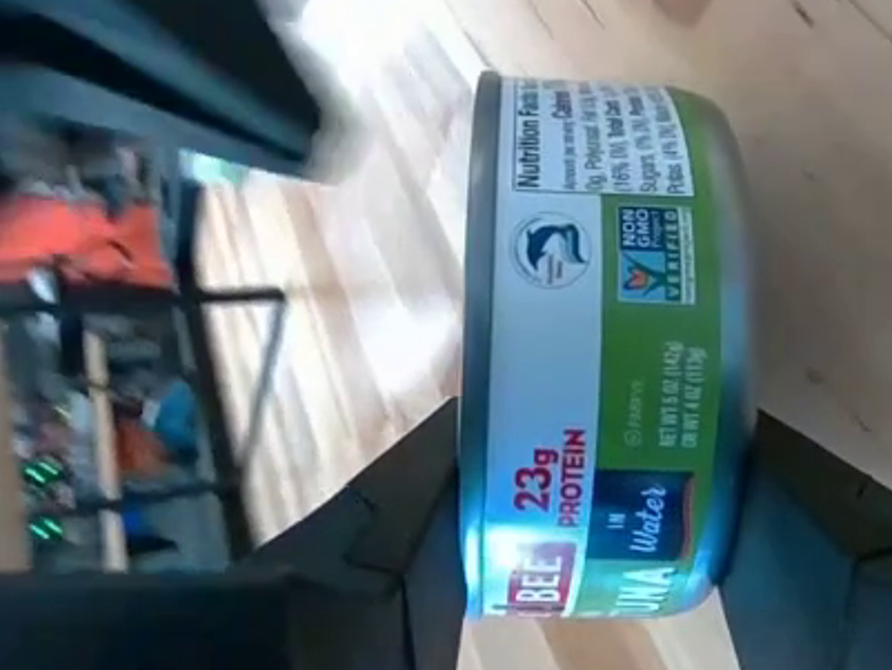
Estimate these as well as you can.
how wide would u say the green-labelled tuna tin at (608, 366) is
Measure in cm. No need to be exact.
approx. 3 cm
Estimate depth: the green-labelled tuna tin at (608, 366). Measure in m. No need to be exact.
approx. 0.08 m
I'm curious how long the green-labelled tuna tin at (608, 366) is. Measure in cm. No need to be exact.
approx. 7 cm
